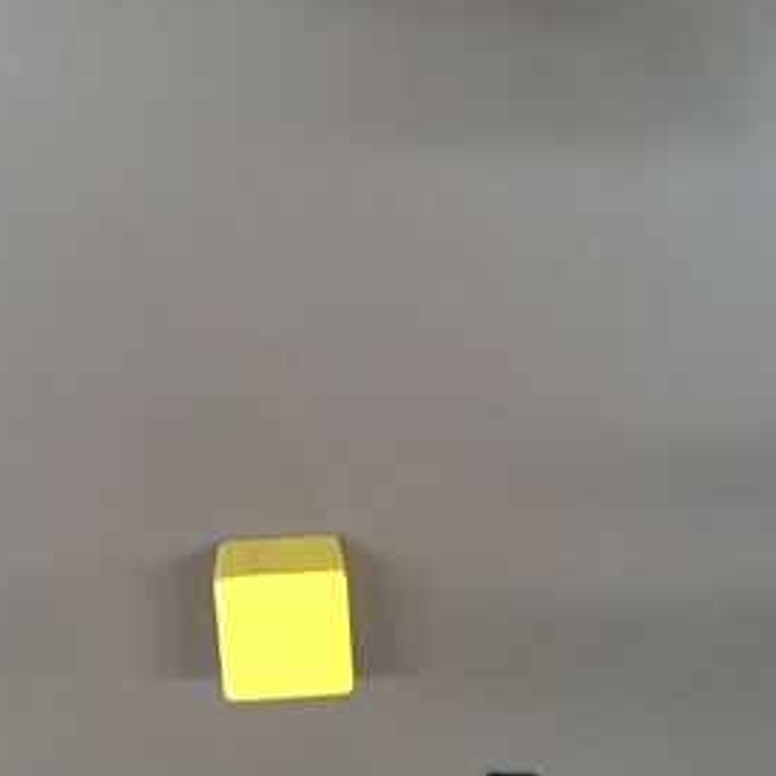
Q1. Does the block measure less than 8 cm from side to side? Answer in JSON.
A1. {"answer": true}

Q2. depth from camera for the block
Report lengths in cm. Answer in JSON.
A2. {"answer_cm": 41.1}

